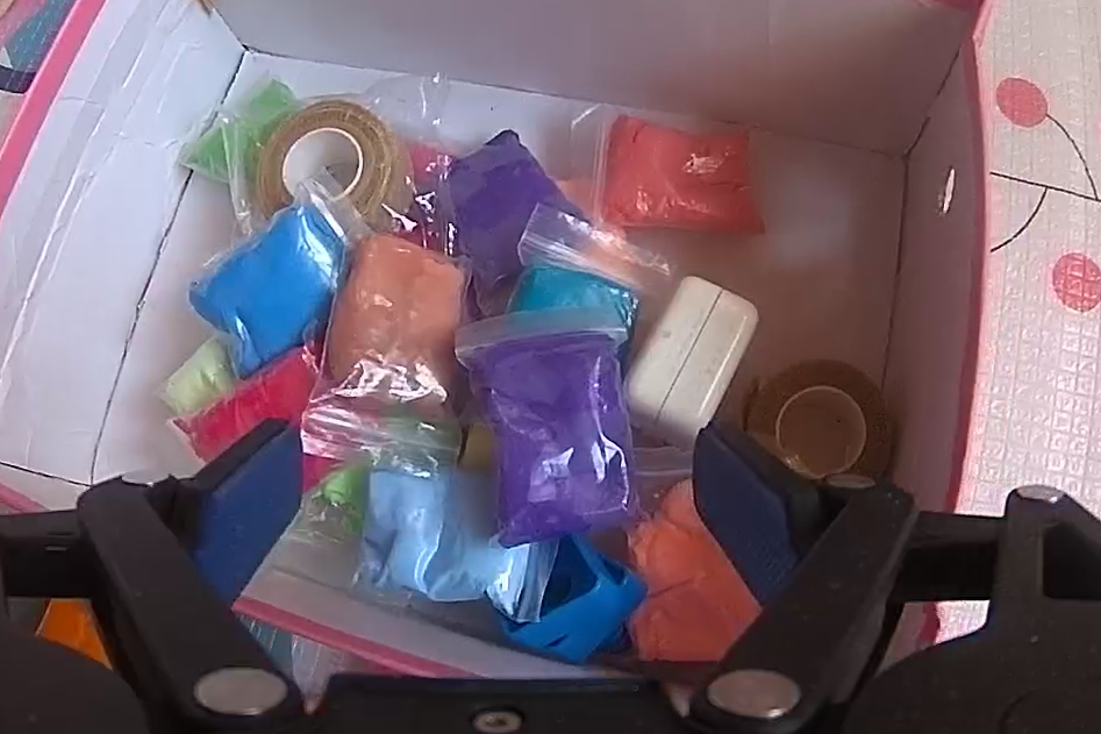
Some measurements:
<question>Find any box. Give the pixel, then the depth in inches.</question>
<answer>[30, 303], 10.4 inches</answer>
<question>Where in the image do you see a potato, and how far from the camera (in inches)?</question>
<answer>I don't see the potato anywhere in the frame.</answer>
<question>2 inches wide hole, the white block pass or not</question>
<answer>Yes</answer>
